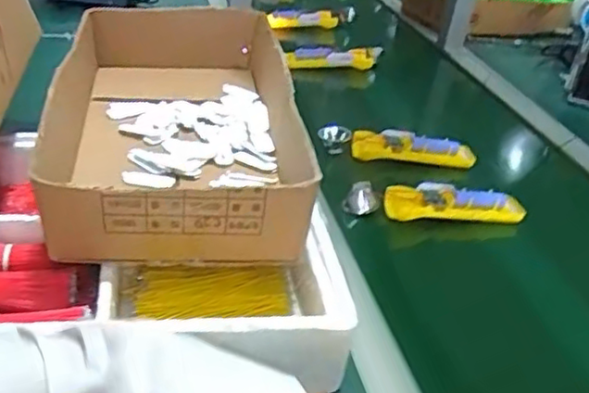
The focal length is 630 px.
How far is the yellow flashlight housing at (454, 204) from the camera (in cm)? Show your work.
Endpoints: (382, 204), (524, 208)
Physical span ≈ 17.4 cm
Span in pixels = √((524 - 382)² + (208 - 204)²) = 142 px
Depth = focal length · physical span / span in pixels = 630 · 17.4 / 142 = 77.2 cm
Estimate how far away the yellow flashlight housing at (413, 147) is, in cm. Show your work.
Endpoints: (349, 145), (475, 155)
Physical span ≈ 17.8 cm
Span in pixels = √((475 - 349)² + (155 - 145)²) = 126 px
Depth = focal length · physical span / span in pixels = 630 · 17.8 / 126 = 89.0 cm
